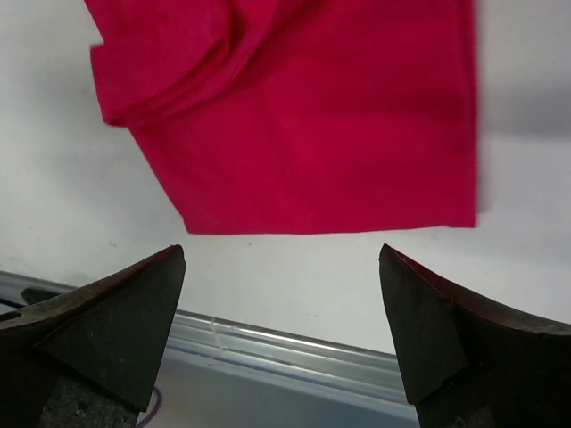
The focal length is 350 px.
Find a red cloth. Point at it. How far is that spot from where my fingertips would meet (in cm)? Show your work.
Where the fingertips would meet: at (280, 255), depth ≈ 14.9 cm
Red cloth: at (280, 116), depth ≈ 21.4 cm
Ahead = object depth - fingertip depth = 21.4 - 14.9 = 6.5 cm
Right of the fingertips ≈ -0.2 cm
Down from the fingertips ≈ -7.7 cm
Distance = sqrt(ahead^2 + right^2 + down^2) = sqrt(6.5^2 + (-0.2)^2 + (-7.7)^2) = 10.1 cm
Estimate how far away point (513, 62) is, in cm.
17.1
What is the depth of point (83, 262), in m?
0.400
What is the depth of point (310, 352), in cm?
35.3
